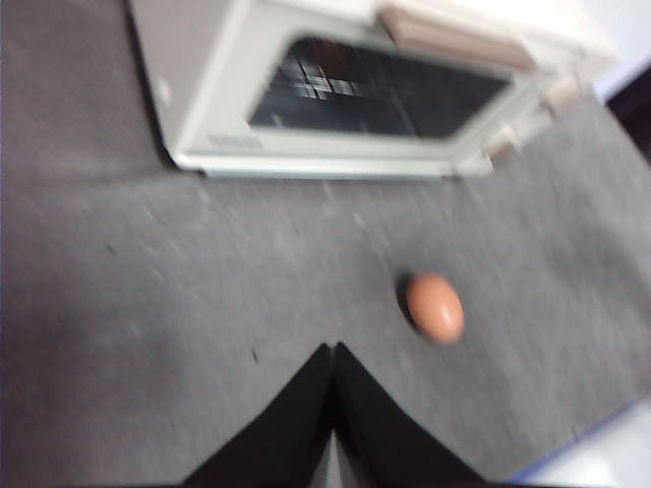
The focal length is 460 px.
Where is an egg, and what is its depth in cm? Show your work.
Pixel: (432, 299)
Opposite edges: (413, 320), (457, 298)
Size in pixels = sqrt((457 - 413)^2 + (320 - 298)^2) = 49 px
Real size ≈ 4.3 cm
Depth = focal length * real size / size in pixels = 460 * 4.3 / 49 = 40.4 cm
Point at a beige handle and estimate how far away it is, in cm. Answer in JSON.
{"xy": [414, 31], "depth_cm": 26.7}
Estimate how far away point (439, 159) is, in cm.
48.7
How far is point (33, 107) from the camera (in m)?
0.34
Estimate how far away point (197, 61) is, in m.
0.28
